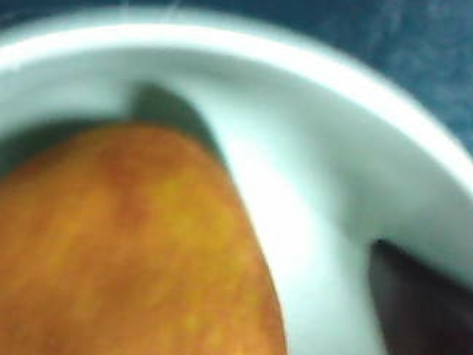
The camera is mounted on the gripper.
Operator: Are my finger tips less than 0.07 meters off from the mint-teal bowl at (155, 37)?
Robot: Yes.
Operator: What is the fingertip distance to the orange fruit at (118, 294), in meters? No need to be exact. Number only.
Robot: 0.02
